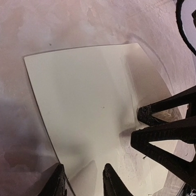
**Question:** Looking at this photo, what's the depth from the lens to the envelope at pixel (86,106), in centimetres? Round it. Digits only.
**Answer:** 11

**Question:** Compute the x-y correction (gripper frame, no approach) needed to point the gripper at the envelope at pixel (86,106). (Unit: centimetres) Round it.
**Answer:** right by 0, up by 3

